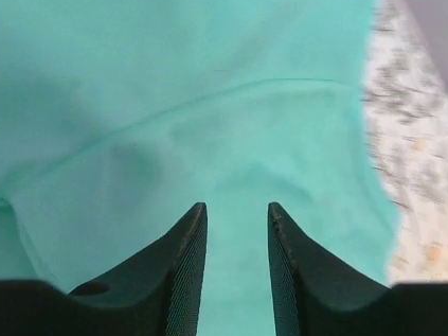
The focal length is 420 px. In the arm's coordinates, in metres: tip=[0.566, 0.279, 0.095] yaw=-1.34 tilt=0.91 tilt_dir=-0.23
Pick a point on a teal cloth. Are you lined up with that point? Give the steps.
Teal cloth: pixel (99, 83)
Going straight down, the gripper lands at: (165, 185)
Offset right in the picture ~ -0.032 m
Offset up in the picture ~ 0.051 m
Picture right, in the arm's axes = (cos(yaw), sin(yaw)) = (cos(-1.34), sin(-1.34)) = (0.229, -0.973)
Picture up, in the arm's axes = (-sin(yaw), cos(yaw)) = (0.973, 0.229)
Move = offset right * picture right + offset up * picture up = -0.032 * (0.229, -0.973) + 0.051 * (0.973, 0.229) = (0.042, 0.043) m
Goal = tip + move = (0.566, 0.279) + (0.042, 0.043) = (0.608, 0.322) m
Distance to move = sqrt(0.042**2 + 0.043**2) = 0.060 m
Lined up (within 0.02 m)? 0.060 >= 0.02, so no
